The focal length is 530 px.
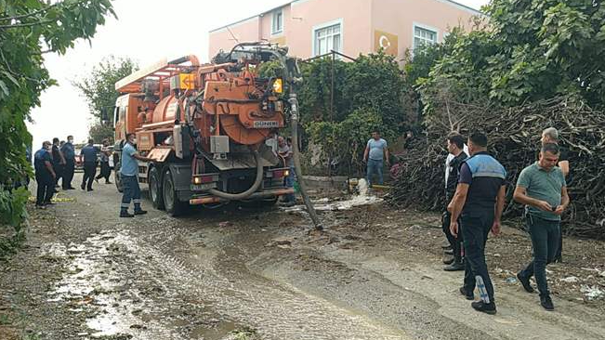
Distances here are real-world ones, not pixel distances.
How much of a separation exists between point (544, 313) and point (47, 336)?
14.8 ft

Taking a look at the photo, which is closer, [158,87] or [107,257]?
[107,257]

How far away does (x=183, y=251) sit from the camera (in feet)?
26.8

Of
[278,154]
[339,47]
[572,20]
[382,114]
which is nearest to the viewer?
[572,20]

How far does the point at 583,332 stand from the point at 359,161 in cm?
1167

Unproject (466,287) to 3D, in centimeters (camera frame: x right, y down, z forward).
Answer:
(173, 123, 558)

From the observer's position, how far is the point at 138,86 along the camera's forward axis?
48.0ft

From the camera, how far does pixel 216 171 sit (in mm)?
10610

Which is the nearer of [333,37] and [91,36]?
[91,36]

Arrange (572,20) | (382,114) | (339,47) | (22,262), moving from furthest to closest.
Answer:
(339,47), (382,114), (572,20), (22,262)

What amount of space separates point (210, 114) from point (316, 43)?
14.3 meters

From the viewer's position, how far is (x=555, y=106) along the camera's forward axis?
9.24 meters

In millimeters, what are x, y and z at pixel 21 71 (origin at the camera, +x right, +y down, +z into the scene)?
(-2422, -854, 4666)

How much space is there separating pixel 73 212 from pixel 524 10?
1062cm

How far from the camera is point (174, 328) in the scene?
4831 mm

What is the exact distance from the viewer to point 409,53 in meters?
21.1

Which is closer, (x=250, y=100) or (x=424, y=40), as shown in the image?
(x=250, y=100)

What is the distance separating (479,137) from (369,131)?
34.6 ft

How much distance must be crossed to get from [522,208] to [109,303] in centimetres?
660

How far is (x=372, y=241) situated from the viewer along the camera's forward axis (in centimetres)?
835

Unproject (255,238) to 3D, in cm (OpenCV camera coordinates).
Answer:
(-79, 114, 896)

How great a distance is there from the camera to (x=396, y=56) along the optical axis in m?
21.7

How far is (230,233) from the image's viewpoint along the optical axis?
9.38m
